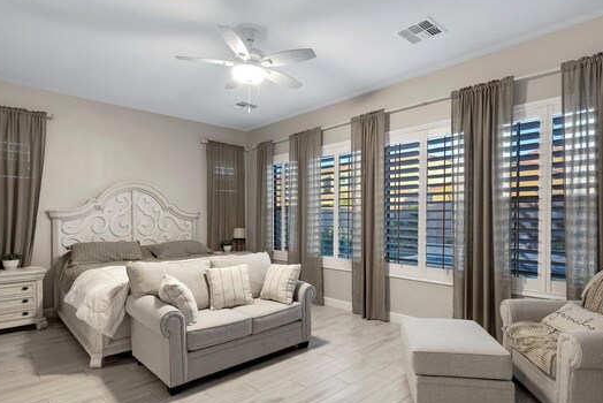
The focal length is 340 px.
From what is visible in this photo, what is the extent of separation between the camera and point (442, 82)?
3774mm

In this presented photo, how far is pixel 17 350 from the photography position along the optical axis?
3.21 m

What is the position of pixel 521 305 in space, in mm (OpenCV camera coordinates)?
(1748, 829, 2696)

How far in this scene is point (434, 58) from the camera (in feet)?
11.8

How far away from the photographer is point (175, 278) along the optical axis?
2.89 meters

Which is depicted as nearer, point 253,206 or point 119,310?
point 119,310

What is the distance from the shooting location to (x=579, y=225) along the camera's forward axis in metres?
2.79

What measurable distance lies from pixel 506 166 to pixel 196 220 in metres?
4.40

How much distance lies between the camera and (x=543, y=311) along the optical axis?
265 centimetres

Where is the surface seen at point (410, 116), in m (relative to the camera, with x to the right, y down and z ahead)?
(1.27, -0.99, 4.03)

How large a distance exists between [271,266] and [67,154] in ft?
10.3

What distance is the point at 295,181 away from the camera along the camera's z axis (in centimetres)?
532

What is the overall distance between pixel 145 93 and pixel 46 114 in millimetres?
1221

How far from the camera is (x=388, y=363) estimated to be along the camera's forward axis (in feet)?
9.79

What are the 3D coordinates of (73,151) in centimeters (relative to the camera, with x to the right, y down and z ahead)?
(-302, -66, 450)

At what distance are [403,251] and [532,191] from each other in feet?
4.74

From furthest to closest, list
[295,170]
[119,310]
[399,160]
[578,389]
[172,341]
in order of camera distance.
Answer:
1. [295,170]
2. [399,160]
3. [119,310]
4. [172,341]
5. [578,389]

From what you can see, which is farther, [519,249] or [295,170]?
[295,170]

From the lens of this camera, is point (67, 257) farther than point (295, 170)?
No

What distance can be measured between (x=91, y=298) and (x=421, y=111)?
152 inches

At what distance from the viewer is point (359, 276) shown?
4338 millimetres

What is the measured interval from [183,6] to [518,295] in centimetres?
382

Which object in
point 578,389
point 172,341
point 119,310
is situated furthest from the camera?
point 119,310
